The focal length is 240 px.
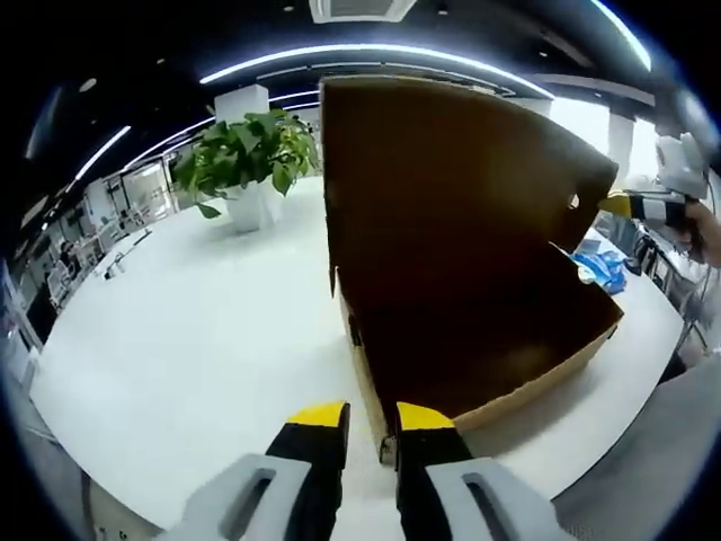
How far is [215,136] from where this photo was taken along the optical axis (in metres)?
0.330

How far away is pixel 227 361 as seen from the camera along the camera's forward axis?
0.781 feet

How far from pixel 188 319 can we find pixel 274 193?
35.6 centimetres

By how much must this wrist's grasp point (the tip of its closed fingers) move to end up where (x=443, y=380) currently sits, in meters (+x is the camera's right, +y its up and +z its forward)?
(0.068, -0.028, 0.078)

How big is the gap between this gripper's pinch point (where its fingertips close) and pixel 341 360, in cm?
12.4

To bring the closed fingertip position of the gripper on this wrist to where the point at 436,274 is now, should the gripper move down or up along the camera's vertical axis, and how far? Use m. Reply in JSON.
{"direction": "up", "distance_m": 0.073}

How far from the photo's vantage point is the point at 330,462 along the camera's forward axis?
6.4 cm

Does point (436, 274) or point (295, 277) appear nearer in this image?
point (436, 274)

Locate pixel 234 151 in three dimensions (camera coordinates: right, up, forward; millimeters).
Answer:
(-269, 282, 346)

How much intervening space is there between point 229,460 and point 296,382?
0.365ft

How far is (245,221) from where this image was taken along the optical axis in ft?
1.658

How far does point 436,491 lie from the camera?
45mm

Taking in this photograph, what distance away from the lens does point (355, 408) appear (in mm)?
201

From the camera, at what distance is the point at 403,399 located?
19.5cm

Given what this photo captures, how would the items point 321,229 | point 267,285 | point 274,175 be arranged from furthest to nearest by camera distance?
point 321,229
point 274,175
point 267,285

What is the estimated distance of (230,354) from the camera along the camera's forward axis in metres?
0.246

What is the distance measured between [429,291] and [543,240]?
0.183 m

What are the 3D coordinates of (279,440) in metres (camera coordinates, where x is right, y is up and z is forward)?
(-0.034, -0.054, 0.071)

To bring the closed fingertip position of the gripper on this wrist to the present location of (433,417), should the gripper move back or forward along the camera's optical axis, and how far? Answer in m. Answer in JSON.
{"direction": "back", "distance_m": 0.036}

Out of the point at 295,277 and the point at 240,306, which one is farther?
the point at 295,277

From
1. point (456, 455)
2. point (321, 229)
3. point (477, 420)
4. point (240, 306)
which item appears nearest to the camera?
point (456, 455)

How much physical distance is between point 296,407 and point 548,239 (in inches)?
14.59

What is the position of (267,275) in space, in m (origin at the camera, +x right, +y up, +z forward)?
(-0.174, 0.032, 0.371)

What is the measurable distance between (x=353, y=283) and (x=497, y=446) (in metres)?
0.213

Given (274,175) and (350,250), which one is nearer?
(350,250)

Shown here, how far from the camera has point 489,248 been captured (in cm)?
24.9

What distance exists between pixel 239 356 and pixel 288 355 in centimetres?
6.5
